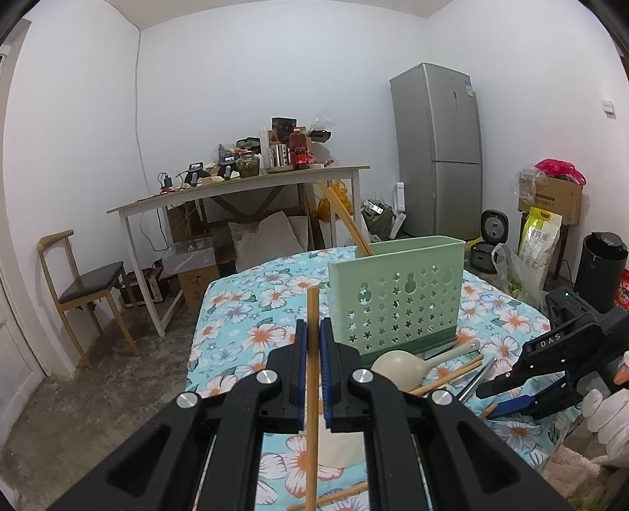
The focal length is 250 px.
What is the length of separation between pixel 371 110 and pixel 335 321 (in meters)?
2.47

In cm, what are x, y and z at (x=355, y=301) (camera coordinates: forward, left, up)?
(26.5, -4.4, -4.8)

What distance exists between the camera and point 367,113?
7.118 ft

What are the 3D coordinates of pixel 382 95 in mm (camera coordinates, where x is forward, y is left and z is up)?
(2124, -688, 1622)

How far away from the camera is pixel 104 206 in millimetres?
1377

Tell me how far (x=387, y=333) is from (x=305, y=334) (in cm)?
20.0

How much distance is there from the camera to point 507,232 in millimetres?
1447

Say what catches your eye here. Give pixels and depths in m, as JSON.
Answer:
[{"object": "green perforated plastic holder", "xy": [396, 299], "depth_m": 0.274}]

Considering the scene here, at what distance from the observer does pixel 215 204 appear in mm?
1980

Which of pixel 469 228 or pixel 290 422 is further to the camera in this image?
pixel 469 228

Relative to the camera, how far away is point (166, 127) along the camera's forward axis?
6.258 feet

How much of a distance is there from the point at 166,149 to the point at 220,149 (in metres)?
0.73

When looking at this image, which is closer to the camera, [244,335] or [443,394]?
[443,394]

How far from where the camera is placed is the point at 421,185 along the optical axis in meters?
2.05

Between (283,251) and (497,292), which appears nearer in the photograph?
(497,292)

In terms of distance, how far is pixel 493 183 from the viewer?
1.84 meters

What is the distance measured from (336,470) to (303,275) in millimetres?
395

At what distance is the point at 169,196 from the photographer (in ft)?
3.12
